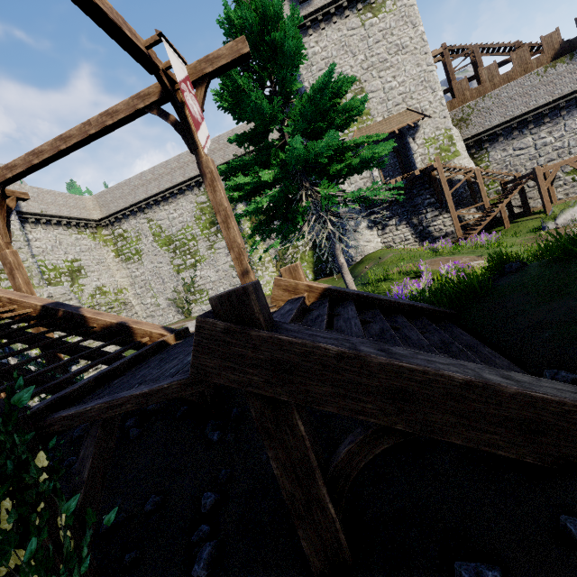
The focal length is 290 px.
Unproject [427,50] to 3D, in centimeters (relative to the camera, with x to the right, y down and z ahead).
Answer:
(1064, -1814, 2203)

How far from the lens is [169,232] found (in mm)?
30625

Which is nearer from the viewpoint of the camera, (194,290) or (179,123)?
(179,123)

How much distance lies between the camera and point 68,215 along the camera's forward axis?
27.9 m

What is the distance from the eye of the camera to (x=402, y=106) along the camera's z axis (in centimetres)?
2283

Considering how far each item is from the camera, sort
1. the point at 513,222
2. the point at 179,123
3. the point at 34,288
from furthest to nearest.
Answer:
the point at 513,222, the point at 34,288, the point at 179,123

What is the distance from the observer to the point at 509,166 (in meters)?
23.8

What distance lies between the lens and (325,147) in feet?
22.9

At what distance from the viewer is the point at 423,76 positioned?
22.3 m

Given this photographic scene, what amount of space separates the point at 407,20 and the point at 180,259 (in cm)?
2832

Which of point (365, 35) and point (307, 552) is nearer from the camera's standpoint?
point (307, 552)

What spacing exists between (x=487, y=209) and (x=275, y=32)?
20329 millimetres

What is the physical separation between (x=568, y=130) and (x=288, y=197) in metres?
26.4

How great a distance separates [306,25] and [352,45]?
3881 millimetres

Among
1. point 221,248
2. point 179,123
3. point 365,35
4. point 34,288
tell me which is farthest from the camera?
point 221,248

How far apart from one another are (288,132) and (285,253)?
67.2 ft

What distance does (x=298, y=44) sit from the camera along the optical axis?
7484 millimetres

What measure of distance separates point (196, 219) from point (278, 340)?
30.3 meters

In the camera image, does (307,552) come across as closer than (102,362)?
Yes

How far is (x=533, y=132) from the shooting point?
22.8 metres

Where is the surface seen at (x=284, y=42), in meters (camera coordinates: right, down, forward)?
(-0.10, -6.28, 7.38)

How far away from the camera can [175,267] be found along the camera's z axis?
102 ft

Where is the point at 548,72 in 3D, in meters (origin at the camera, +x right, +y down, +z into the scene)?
(19.28, -16.01, 21.39)
